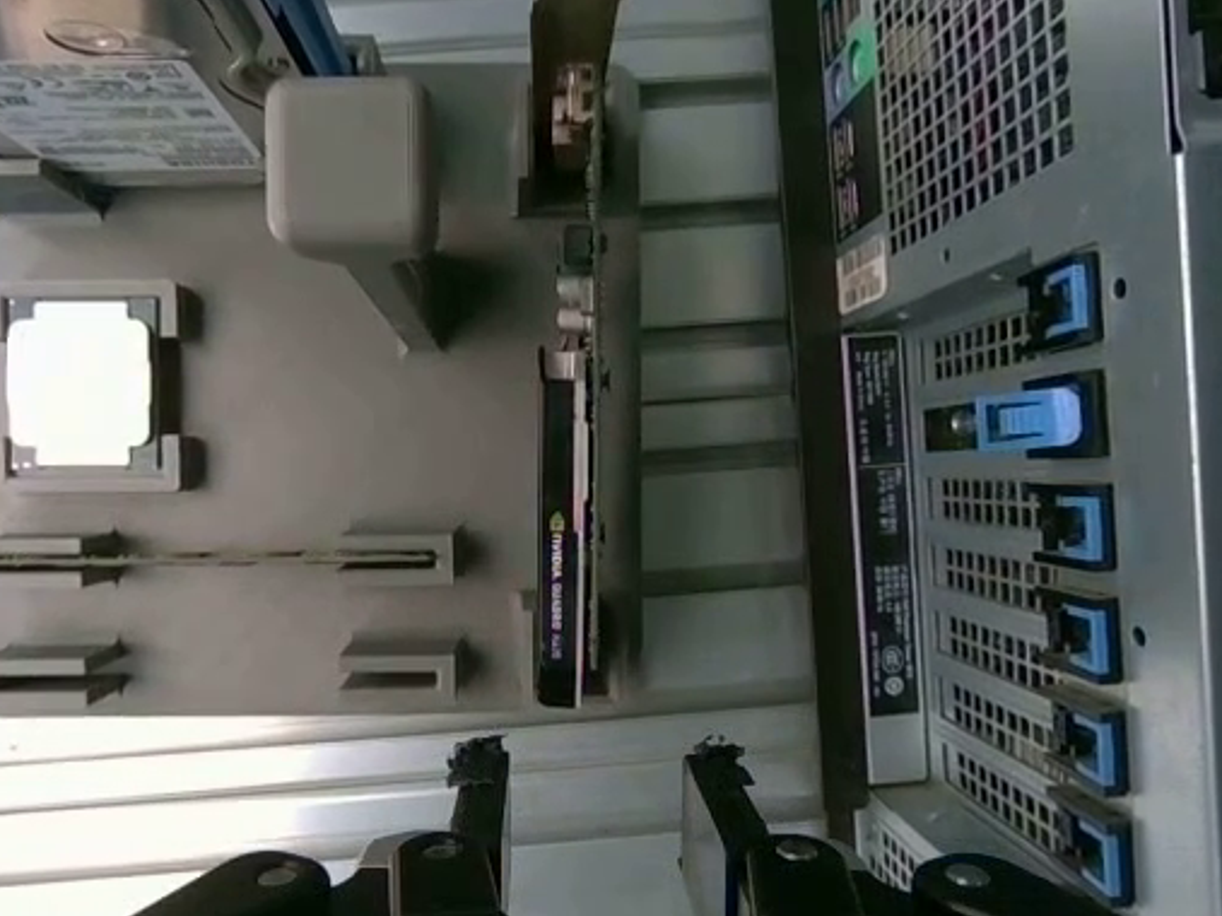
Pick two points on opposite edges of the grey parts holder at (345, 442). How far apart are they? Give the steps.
True size ≈ 16.6 cm
Opposite edges: (263, 193), (269, 711)
Apparent size = √((269 − 263)² + (711 − 193)²) = 518 px
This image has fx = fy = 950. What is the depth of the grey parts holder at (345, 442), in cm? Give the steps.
Distance from the camera = focal length × true size ÷ apparent size = 950 × 16.6 ÷ 518 = 30.4 cm
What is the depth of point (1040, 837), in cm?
23.5
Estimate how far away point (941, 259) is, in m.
0.224
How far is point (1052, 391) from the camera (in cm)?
17.4
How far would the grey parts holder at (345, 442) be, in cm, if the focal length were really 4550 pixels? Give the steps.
Distance from the camera = focal length × true size ÷ apparent size = 4550 × 16.6 ÷ 518 = 145.8 cm
